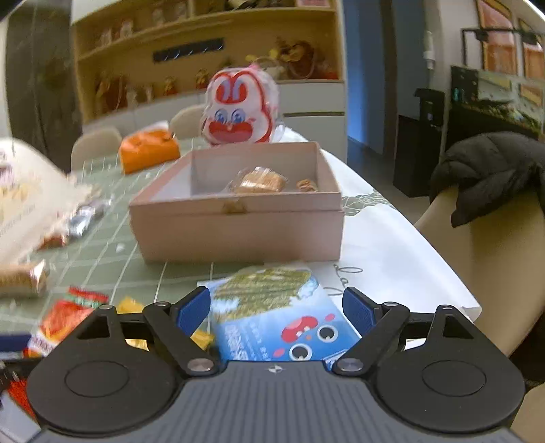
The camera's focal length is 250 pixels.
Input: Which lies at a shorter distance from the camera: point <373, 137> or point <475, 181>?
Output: Point <475, 181>.
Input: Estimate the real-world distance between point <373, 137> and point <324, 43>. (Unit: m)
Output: 2.00 m.
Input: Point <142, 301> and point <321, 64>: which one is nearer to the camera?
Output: Point <142, 301>.
